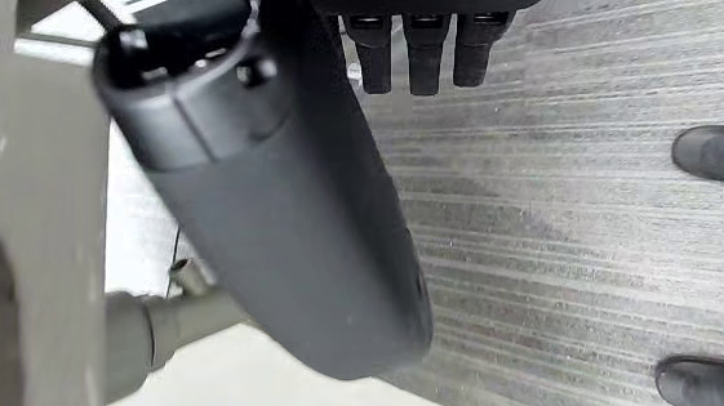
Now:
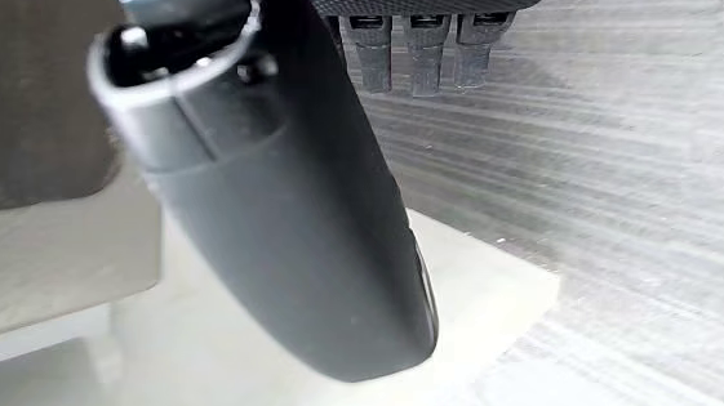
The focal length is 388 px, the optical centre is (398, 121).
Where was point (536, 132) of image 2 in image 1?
[545, 292]
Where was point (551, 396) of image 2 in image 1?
out of view
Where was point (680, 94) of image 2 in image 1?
[700, 250]
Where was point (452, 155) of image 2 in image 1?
[448, 321]
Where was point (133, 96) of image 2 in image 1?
on the gripper
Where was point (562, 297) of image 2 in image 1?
out of view
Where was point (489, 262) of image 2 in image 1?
out of view
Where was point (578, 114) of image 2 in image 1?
[591, 271]
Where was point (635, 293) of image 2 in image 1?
out of view
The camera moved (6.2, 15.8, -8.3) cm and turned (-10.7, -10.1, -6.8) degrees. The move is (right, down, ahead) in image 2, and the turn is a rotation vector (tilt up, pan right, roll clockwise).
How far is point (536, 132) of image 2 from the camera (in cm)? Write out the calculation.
In image 1: (545, 292)
Lens distortion: small
With the camera's turn undone = (545, 292) rotated by (10.7, 10.1, 6.8) degrees = (598, 241)
Parallax in y = 241 − 132 = 109 px
Pixels from centre = 241 − 121 = 120 px
Depth = (focal length × move down − pixels from centre × move ahead) / parallax = (388 × 15.8 − 120 × (-8.3)) / 109 = (6130.4 − (-996)) / 109 = 7126.4 / 109 = 65.4 cm
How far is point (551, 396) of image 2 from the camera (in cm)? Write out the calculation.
In image 1: out of view, so can't triangulate
Estimated depth ≈ 65.3 cm
